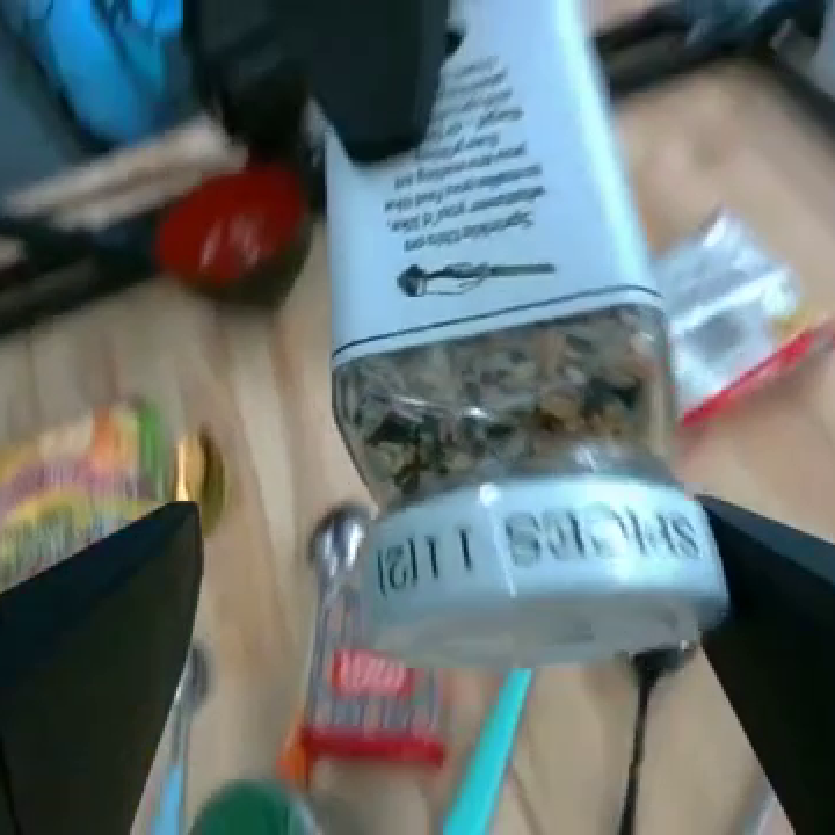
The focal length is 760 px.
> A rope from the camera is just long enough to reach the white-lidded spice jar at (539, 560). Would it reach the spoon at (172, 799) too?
no
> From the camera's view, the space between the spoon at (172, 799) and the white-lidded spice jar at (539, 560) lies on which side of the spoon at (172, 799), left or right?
right
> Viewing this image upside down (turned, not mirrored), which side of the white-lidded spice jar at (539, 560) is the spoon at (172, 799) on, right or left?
right
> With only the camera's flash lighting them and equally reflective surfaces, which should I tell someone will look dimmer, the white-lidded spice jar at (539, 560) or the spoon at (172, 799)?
the spoon
